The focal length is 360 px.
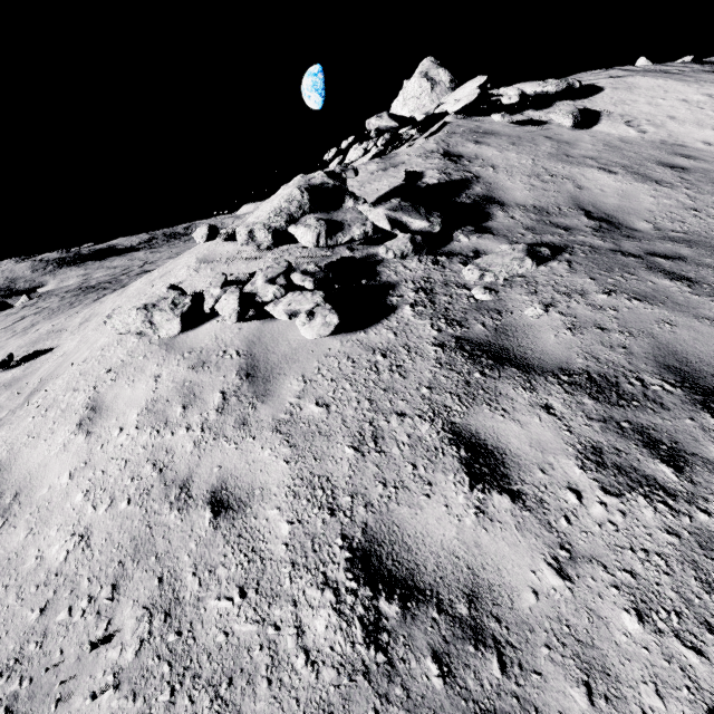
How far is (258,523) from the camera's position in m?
2.60

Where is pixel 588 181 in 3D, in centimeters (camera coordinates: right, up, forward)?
(429, 326, 662)

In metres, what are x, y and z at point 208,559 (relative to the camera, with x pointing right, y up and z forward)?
(-1.04, -1.42, 2.50)

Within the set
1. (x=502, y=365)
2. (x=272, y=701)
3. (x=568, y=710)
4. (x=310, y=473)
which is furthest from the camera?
(x=502, y=365)

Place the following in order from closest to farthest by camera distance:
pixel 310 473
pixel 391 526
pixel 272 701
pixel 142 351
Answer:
pixel 272 701
pixel 391 526
pixel 310 473
pixel 142 351

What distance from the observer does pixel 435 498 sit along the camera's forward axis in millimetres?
2512

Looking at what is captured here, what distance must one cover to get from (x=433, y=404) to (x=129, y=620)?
104 inches

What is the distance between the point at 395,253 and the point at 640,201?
445 cm

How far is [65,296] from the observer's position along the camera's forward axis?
2095 cm

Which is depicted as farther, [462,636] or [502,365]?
[502,365]

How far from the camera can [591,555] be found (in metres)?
2.11

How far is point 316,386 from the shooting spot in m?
3.54

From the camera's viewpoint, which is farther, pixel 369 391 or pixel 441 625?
pixel 369 391

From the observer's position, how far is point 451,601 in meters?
2.05

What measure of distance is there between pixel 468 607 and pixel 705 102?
14.1m

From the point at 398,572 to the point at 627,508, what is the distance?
4.95ft

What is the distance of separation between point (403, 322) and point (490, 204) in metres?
3.72

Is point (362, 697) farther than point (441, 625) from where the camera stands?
No

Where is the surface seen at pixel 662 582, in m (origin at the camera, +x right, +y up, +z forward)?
(1.68, -1.24, 1.96)

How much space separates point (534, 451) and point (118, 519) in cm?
335

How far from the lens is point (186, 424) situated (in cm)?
353

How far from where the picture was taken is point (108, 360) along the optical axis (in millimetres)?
4777

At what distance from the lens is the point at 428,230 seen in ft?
18.0
